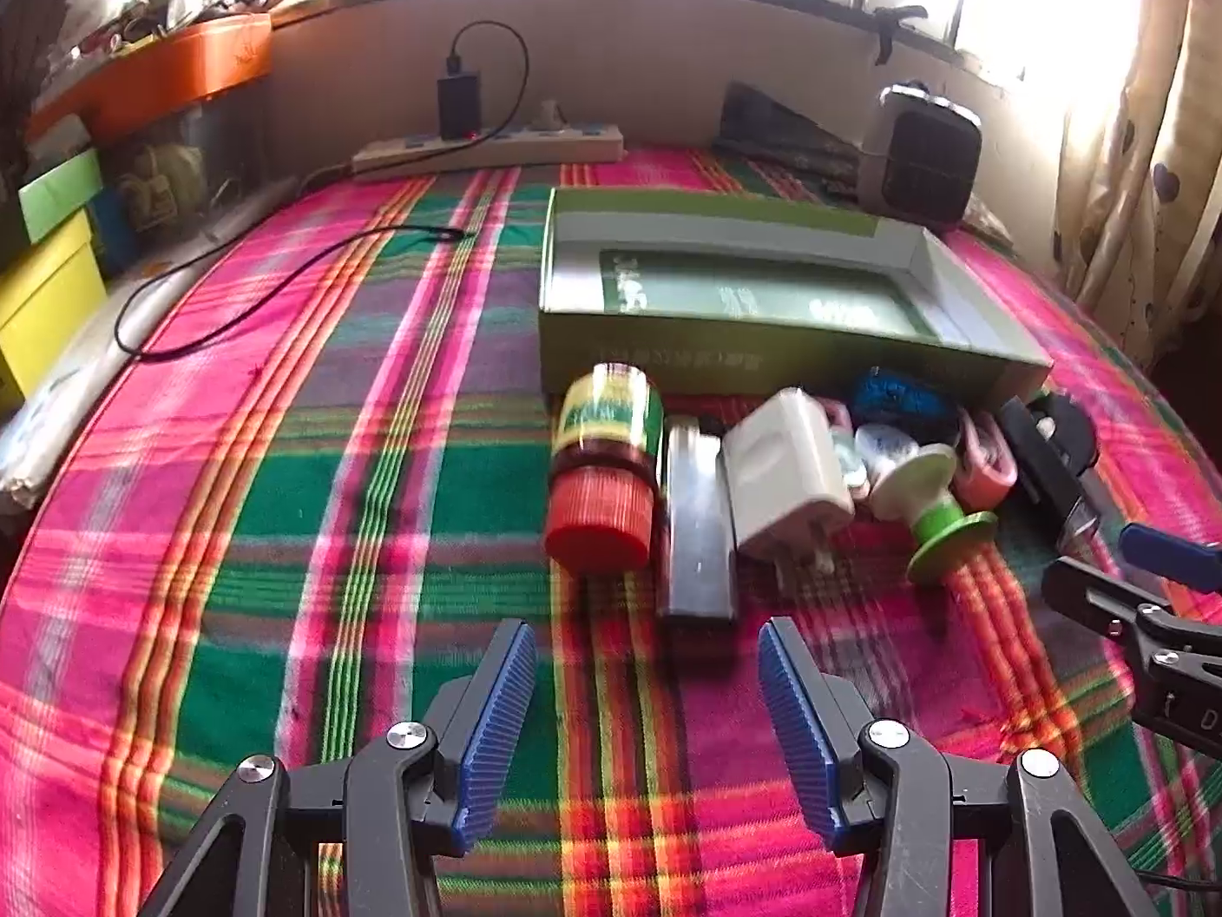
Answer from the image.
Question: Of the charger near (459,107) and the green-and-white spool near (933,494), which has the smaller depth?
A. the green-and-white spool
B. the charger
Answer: A. the green-and-white spool

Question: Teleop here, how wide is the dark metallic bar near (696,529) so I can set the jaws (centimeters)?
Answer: 1.9 cm.

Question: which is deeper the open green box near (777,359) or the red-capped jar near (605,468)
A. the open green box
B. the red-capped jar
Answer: A. the open green box

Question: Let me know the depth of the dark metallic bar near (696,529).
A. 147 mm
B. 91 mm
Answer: A. 147 mm

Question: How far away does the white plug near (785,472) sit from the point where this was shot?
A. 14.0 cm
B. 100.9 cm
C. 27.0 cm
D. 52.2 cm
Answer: A. 14.0 cm

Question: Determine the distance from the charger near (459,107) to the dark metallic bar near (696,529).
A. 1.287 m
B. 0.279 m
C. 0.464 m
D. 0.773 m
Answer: C. 0.464 m

